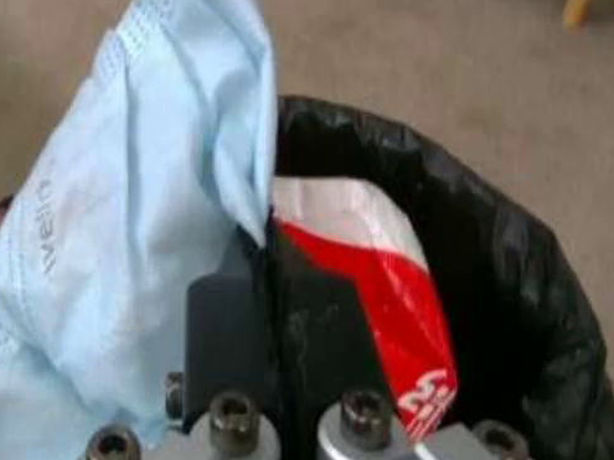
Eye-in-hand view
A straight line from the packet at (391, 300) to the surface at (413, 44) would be 1.034 m long.
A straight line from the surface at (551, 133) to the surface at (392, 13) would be 0.356 m long.
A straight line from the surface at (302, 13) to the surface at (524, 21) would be 0.424 m long.
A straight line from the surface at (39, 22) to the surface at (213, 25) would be 1.151 m long.
